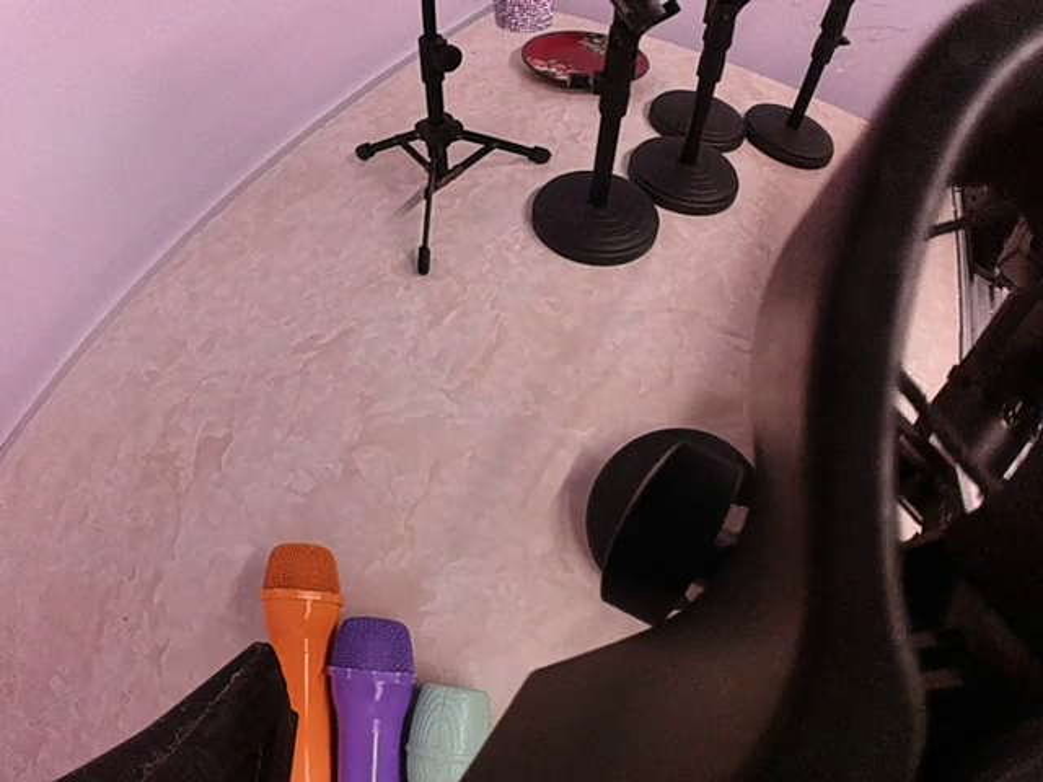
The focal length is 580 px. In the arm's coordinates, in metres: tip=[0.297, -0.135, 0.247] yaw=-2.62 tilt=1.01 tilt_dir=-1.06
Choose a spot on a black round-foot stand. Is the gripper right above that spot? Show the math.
Black round-foot stand: pixel (610, 235)
Spot straight below the gripper: (526, 699)
Error right in the image ≈ 0.076 m
Error up in the image ≈ 0.349 m
Image right, in the arm's axes = (cos(yaw), sin(yaw)) = (cos(-2.62), sin(-2.62)) = (-0.867, -0.498)
Image up, in the arm's axes = (-sin(yaw), cos(yaw)) = (0.498, -0.867)
Move = error right × image right + error up × image up = 0.076 × (-0.867, -0.498) + 0.349 × (0.498, -0.867) = (0.108, -0.340) m
New position = tip + move = (0.297, -0.135) + (0.108, -0.340) = (0.405, -0.475) m
Length of the move = √(0.108² + (-0.340)²) = 0.357 m
Lined up (within 0.02 m)? 0.357 ≥ 0.02, so no
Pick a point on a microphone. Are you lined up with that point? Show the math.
Microphone: pixel (370, 668)
Spot straight below the gripper: (526, 699)
Error right in the image ≈ -0.079 m
Error up in the image ≈ 0.013 m
Image right, in the arm's axes = (cos(yaw), sin(yaw)) = (cos(-2.62), sin(-2.62)) = (-0.867, -0.498)
Image up, in the arm's axes = (-sin(yaw), cos(yaw)) = (0.498, -0.867)
Move = error right × image right + error up × image up = -0.079 × (-0.867, -0.498) + 0.013 × (0.498, -0.867) = (0.075, 0.028) m
New position = tip + move = (0.297, -0.135) + (0.075, 0.028) = (0.372, -0.107) m
Length of the move = √(0.075² + 0.028²) = 0.080 m
Lined up (within 0.02 m)? 0.080 ≥ 0.02, so no
